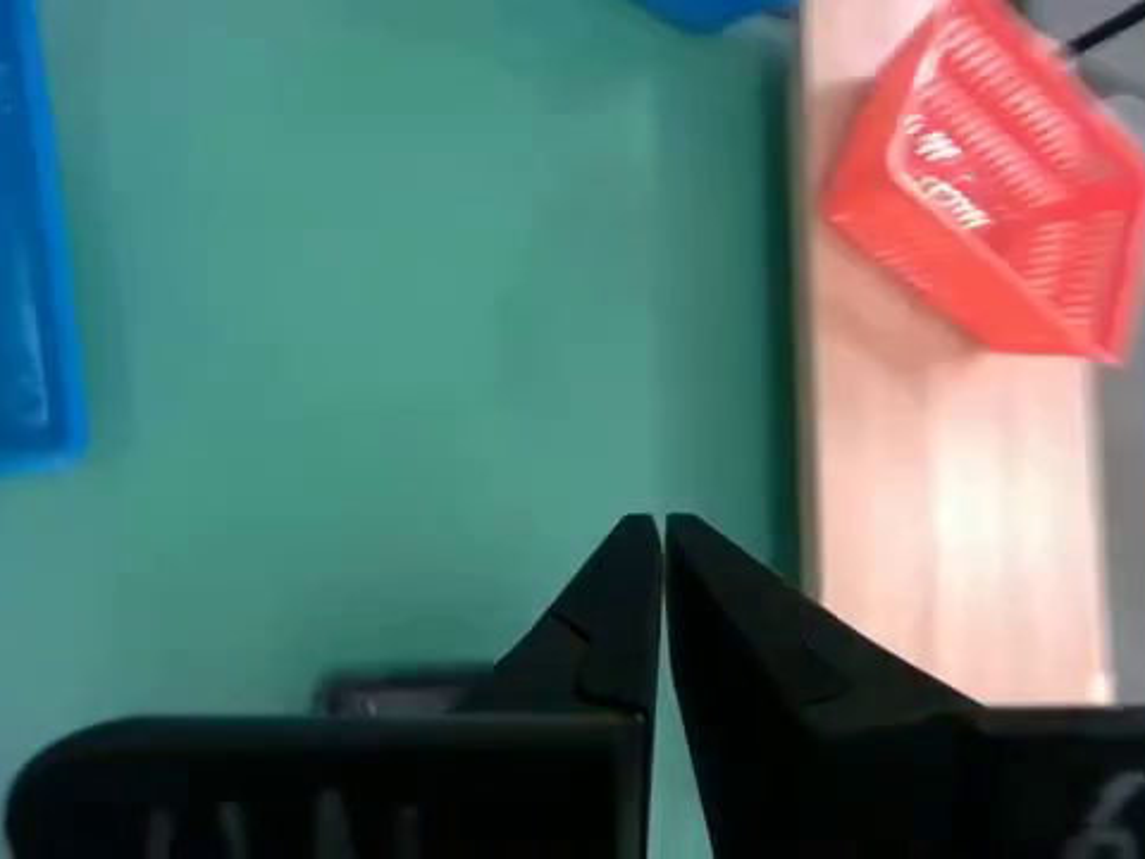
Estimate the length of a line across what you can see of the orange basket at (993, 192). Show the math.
Actual span ≈ 15.8 cm
Edges: (874, 82), (1139, 285)
Span in the image = √((1139 - 874)² + (285 - 82)²) = 334 px
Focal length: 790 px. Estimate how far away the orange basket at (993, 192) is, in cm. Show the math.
Depth = focal length × actual span / span in the image = 790 × 15.8 / 334 = 37.4 cm
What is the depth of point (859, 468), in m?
0.345
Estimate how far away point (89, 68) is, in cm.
26.3
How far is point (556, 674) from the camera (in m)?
0.063
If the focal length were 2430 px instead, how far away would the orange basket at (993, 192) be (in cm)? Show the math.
Depth = focal length × actual span / span in the image = 2430 × 15.8 / 334 = 115.0 cm
